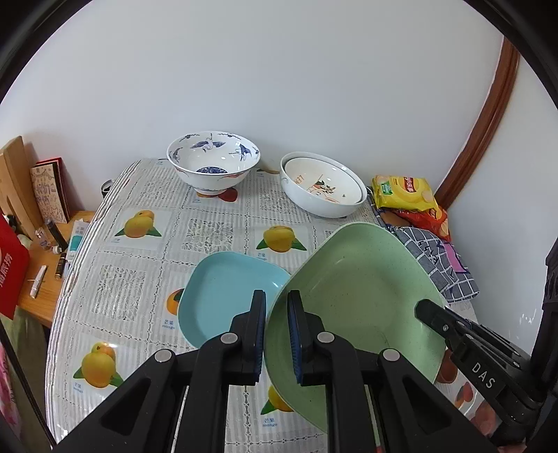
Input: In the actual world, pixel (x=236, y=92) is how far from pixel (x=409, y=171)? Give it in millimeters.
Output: Roughly 545 millimeters in a straight line.
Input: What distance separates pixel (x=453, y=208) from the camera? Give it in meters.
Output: It's 0.577 meters away.
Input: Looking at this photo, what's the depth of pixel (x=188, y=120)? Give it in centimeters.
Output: About 40.1 centimeters.
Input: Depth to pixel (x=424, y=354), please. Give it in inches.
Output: 5.0 inches.
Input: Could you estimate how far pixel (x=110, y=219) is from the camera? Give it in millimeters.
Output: Estimated at 302 millimeters.
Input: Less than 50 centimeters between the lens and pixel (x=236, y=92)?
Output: Yes
